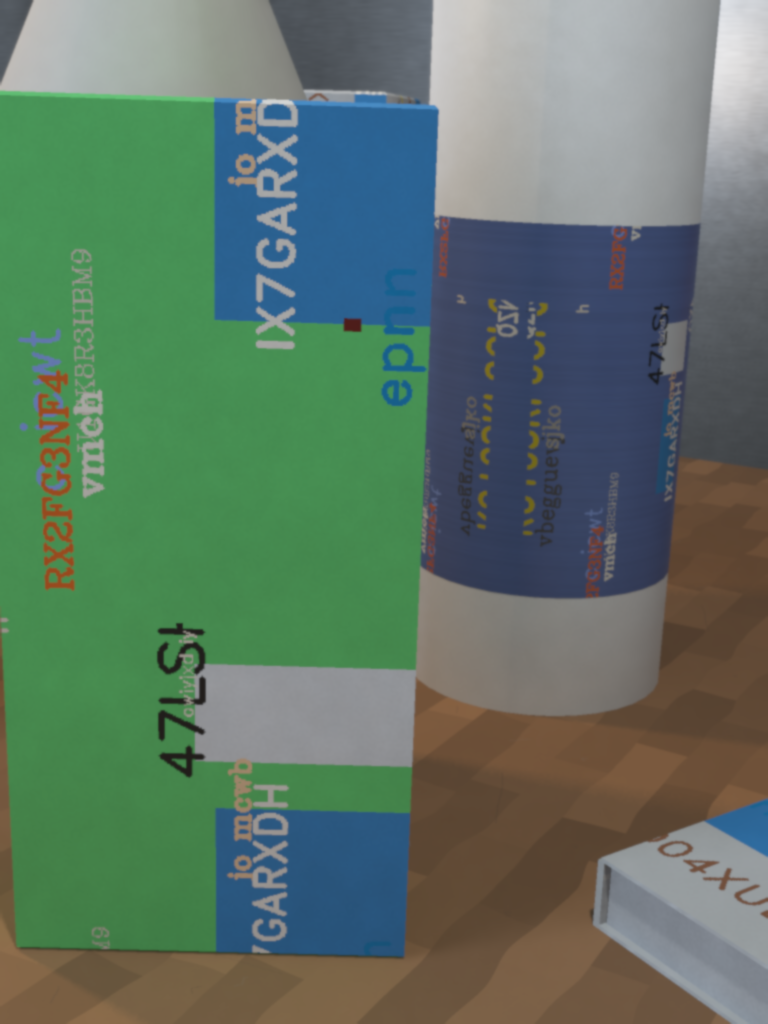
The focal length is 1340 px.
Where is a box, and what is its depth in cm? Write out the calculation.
Location: (212, 516)
Edges: (191, 951), (219, 98)
Apparent span = sqrt((219 - 191)^2 + (951 - 98)^2) = 853 px
Physical span: about 18.3 cm
Distance from the camera = focal length * physical span / apparent span = 1340 * 18.3 / 853 = 28.7 cm
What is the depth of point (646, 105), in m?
0.386
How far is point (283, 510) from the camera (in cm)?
27.4
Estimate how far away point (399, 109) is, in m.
0.253
